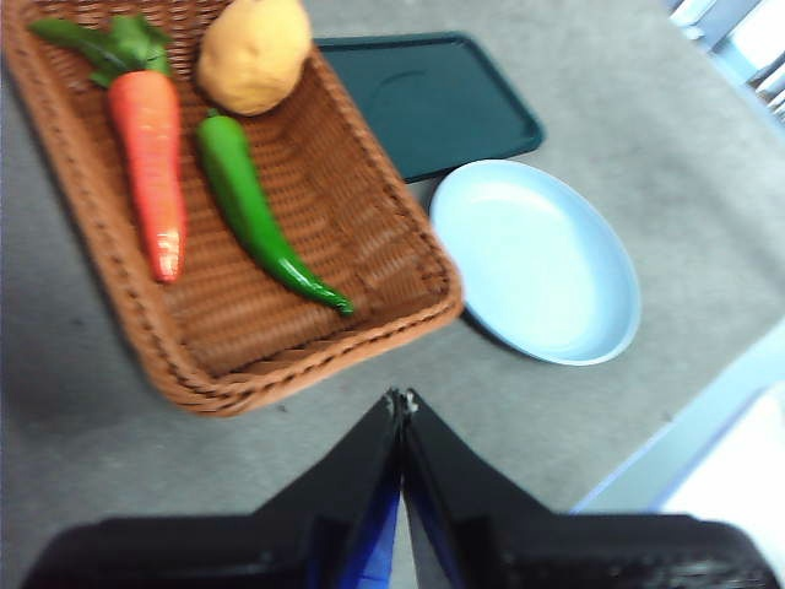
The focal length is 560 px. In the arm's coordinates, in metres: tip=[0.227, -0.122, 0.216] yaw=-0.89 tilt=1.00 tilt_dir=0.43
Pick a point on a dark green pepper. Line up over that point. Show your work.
Dark green pepper: at (252, 209)
Where the gripper would land: (259, 555)
Error right in the image ≈ -0.040 m
Error up in the image ≈ 0.188 m
Image right, in the arm's axes = (cos(yaw), sin(yaw)) = (cos(-0.89), sin(-0.89)) = (0.629, -0.777)
Image up, in the arm's axes = (-sin(yaw), cos(yaw)) = (0.777, 0.629)
Move = error right * image right + error up * image up = -0.040 * (0.629, -0.777) + 0.188 * (0.777, 0.629) = (0.121, 0.149) m
Target = tip + move = (0.227, -0.122) + (0.121, 0.149) = (0.348, 0.027) m
Length of the move = sqrt(0.121^2 + 0.149^2) = 0.192 m
Lined up before the move (within 0.02 m)? 0.192 >= 0.02, so no
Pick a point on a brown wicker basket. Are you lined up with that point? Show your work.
Brown wicker basket: at (247, 320)
Where the gripper would land: (259, 555)
Error right in the image ≈ -0.028 m
Error up in the image ≈ 0.127 m
Image right, in the arm's axes = (cos(yaw), sin(yaw)) = (cos(-0.89), sin(-0.89)) = (0.629, -0.777)
Image up, in the arm's axes = (-sin(yaw), cos(yaw)) = (0.777, 0.629)
Move = error right * image right + error up * image up = -0.028 * (0.629, -0.777) + 0.127 * (0.777, 0.629) = (0.081, 0.102) m
Target = tip + move = (0.227, -0.122) + (0.081, 0.102) = (0.308, -0.020) m
Length of the move = sqrt(0.081^2 + 0.102^2) = 0.130 m
Lined up (within 0.02 m)? 0.130 >= 0.02, so no
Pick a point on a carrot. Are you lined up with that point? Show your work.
Carrot: at (146, 160)
Where the gripper would land: (259, 555)
Error right in the image ≈ -0.103 m
Error up in the image ≈ 0.200 m
Image right, in the arm's axes = (cos(yaw), sin(yaw)) = (cos(-0.89), sin(-0.89)) = (0.629, -0.777)
Image up, in the arm's axes = (-sin(yaw), cos(yaw)) = (0.777, 0.629)
Move = error right * image right + error up * image up = -0.103 * (0.629, -0.777) + 0.200 * (0.777, 0.629) = (0.091, 0.206) m
Target = tip + move = (0.227, -0.122) + (0.091, 0.206) = (0.318, 0.084) m
Length of the move = sqrt(0.091^2 + 0.206^2) = 0.225 m
Lined up (within 0.02 m)? 0.225 >= 0.02, so no
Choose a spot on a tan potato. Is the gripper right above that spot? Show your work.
Tan potato: at (254, 52)
Where the gripper would land: (259, 555)
Error right in the image ≈ -0.059 m
Error up in the image ≈ 0.287 m
Image right, in the arm's axes = (cos(yaw), sin(yaw)) = (cos(-0.89), sin(-0.89)) = (0.629, -0.777)
Image up, in the arm's axes = (-sin(yaw), cos(yaw)) = (0.777, 0.629)
Move = error right * image right + error up * image up = -0.059 * (0.629, -0.777) + 0.287 * (0.777, 0.629) = (0.186, 0.226) m
Target = tip + move = (0.227, -0.122) + (0.186, 0.226) = (0.413, 0.104) m
Length of the move = sqrt(0.186^2 + 0.226^2) = 0.293 m
Lined up (within 0.02 m)? 0.293 >= 0.02, so no
